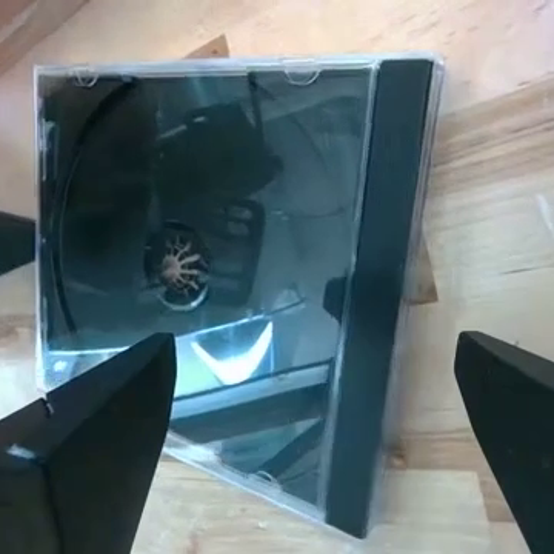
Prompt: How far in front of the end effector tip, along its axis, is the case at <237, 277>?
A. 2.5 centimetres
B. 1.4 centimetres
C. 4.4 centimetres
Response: C. 4.4 centimetres

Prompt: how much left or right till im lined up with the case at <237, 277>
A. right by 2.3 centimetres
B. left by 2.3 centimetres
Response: B. left by 2.3 centimetres

